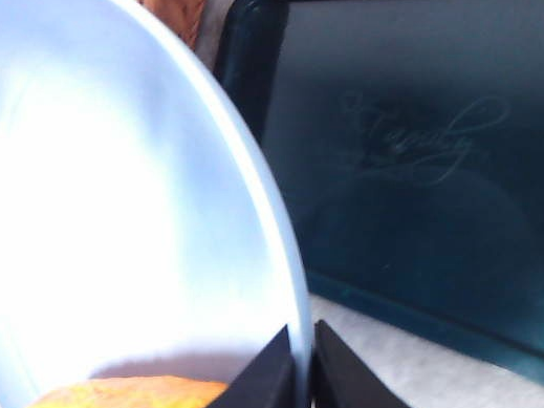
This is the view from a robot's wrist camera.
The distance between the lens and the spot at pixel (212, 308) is 5.6 in.
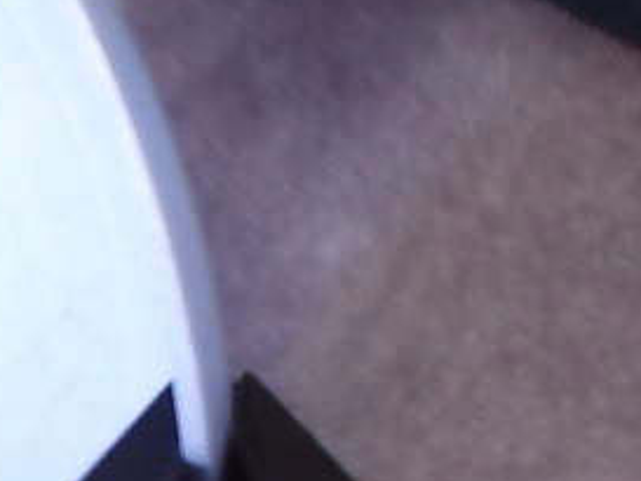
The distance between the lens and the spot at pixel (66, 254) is 5.2 in.
